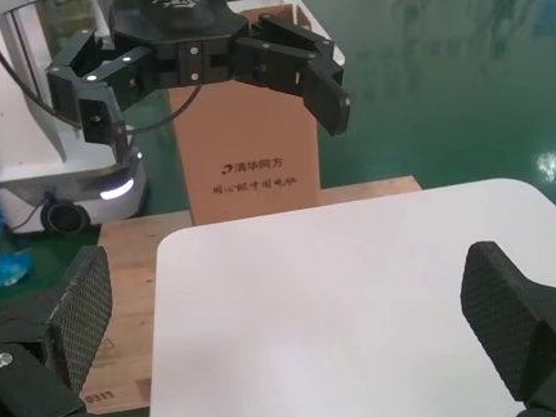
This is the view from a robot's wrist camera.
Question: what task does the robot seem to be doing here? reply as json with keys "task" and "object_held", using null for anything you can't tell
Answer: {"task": null, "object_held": null}

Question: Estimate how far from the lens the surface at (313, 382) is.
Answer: The surface at (313, 382) is at a depth of 52 cm.

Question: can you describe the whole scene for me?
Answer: an empty white surface with rounded corners fills much of the view, with dark gripper fingers at both sides and another black robotic gripper reaching in at the top. behind it are brown cardboard-looking boxes, one with chinese writing on it, and part of a white machine with a lit strip. the floor is a shiny green.

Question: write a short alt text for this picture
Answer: a black robotic gripper hangs near a cardboard box, beyond an empty white tabletop.

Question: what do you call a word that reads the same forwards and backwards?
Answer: it's called a palindrome, like "level".

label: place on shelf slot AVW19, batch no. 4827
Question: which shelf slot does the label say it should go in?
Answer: it should go in shelf slot AVW19.

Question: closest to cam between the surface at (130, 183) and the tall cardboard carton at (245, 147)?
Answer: Of the two, the surface at (130, 183) and the tall cardboard carton at (245, 147), the one nearest the camera is the tall cardboard carton at (245, 147).

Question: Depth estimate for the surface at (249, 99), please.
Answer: The surface at (249, 99) sits 123 cm from the camera.

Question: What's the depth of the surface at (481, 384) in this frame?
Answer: In this image, the depth of the surface at (481, 384) is roughly 50 cm.

